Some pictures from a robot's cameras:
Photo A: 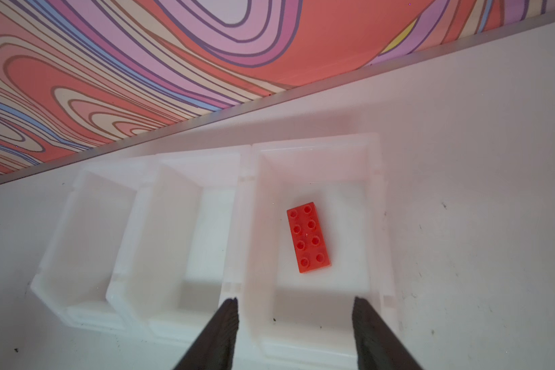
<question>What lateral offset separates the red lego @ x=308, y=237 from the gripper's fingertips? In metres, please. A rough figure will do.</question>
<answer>Should be 0.02 m to the right.</answer>
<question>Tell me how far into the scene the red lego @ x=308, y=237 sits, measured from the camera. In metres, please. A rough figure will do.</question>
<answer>Roughly 0.23 m from the viewpoint.</answer>
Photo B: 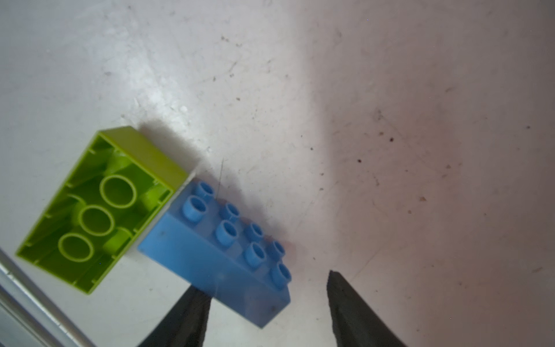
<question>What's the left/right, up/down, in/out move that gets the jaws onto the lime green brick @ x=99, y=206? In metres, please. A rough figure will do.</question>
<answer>The fingertips need to go 0.06 m to the left, 0.04 m up and 0.00 m forward.</answer>
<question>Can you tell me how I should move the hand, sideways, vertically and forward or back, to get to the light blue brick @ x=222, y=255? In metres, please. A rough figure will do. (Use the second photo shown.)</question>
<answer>You'd move 0.02 m to the left, 0.03 m up and 0.01 m back.</answer>
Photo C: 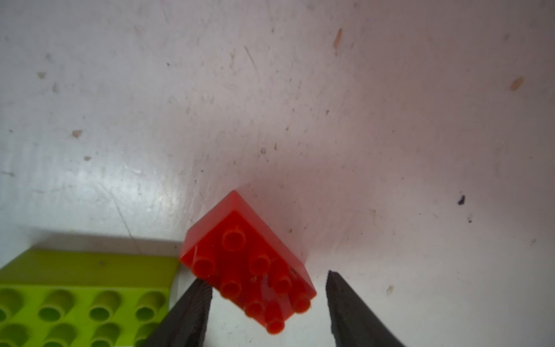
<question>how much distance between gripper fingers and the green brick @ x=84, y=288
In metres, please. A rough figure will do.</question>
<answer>It's 0.07 m.</answer>
